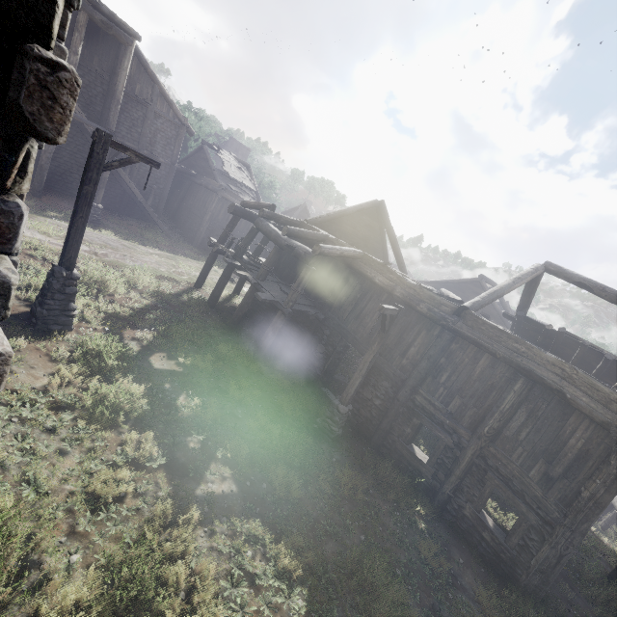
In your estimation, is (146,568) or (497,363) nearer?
(146,568)

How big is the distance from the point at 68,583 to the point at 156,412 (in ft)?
12.3

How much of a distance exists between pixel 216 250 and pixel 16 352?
9.77m

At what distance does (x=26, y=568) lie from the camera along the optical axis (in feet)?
13.0

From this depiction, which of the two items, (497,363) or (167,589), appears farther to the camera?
(497,363)

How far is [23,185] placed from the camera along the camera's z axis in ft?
6.54

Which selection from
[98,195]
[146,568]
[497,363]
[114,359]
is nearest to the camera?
[146,568]

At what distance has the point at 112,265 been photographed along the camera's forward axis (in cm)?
1412

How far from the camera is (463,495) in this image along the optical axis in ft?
28.9

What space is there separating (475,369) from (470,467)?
2.76 meters

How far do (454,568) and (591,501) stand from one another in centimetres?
351

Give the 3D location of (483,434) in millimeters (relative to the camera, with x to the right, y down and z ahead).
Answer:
(4936, 3549, 8703)

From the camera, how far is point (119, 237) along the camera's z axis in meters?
18.4

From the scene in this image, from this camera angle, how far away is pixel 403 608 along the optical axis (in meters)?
5.96

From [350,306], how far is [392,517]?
284 inches

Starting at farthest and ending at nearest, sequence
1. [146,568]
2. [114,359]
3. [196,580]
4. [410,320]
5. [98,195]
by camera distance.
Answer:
[98,195] → [410,320] → [114,359] → [196,580] → [146,568]

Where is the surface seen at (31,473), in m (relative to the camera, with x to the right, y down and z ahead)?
(-4.37, 2.61, 4.87)

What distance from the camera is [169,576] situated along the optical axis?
4512 mm

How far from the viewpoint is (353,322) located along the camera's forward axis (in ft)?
40.7

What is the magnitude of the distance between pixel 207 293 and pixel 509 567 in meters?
16.2

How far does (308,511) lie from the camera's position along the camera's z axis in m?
6.93

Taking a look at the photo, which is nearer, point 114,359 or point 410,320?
point 114,359

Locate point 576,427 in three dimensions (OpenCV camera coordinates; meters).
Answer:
(6.58, 2.93, 7.58)
